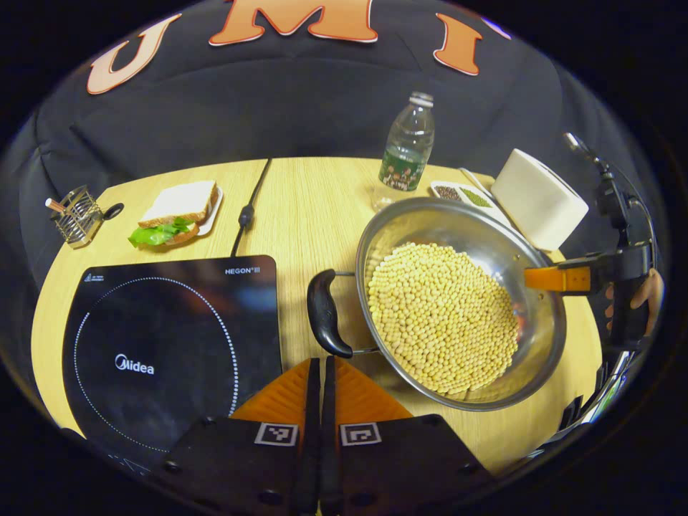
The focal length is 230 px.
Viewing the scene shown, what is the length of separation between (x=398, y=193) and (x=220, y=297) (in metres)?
0.26

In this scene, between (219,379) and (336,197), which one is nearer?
(219,379)

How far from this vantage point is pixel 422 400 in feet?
0.55

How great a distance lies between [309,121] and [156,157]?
1.360 ft

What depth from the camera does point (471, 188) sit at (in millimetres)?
440

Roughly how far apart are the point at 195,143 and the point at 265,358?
56.4cm

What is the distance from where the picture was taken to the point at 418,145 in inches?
9.72

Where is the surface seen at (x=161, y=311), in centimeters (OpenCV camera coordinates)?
(-15.3, 5.2, 14.4)

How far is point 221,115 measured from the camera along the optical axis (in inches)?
14.20

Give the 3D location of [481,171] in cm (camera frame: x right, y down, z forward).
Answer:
(45.3, -31.5, 59.9)

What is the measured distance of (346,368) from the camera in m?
0.12

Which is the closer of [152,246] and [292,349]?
[292,349]

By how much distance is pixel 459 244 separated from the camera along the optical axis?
0.28 m

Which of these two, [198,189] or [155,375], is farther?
[198,189]

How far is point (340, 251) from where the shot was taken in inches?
11.02

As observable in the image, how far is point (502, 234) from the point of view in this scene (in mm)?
251

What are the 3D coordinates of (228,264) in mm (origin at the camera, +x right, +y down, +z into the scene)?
(-104, 6, 190)

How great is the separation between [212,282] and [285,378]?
119 mm

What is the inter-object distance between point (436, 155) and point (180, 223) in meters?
0.62

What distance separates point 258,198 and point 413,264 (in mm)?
261

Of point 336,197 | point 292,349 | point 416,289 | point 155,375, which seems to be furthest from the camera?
point 336,197

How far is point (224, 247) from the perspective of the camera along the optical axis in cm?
26.0

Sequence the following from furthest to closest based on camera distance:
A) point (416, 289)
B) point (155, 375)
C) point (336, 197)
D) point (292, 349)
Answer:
point (336, 197), point (416, 289), point (292, 349), point (155, 375)
